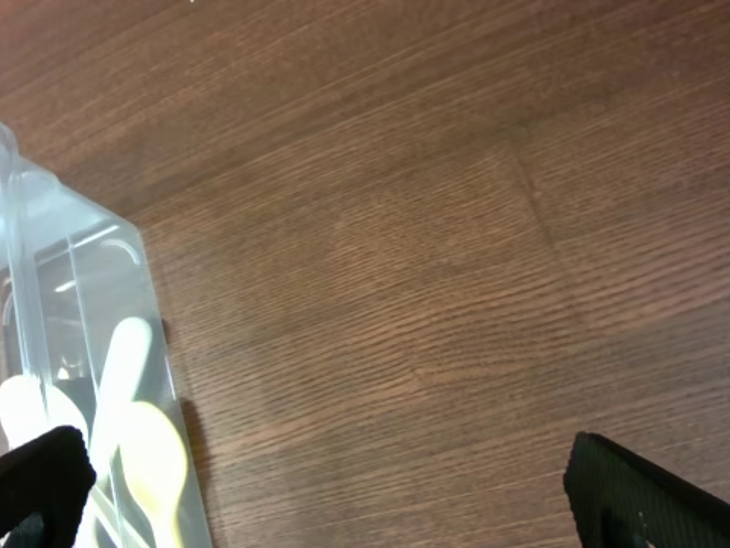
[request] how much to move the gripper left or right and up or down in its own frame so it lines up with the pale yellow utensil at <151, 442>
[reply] left 90mm; down 111mm
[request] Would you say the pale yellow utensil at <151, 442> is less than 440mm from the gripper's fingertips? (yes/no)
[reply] yes
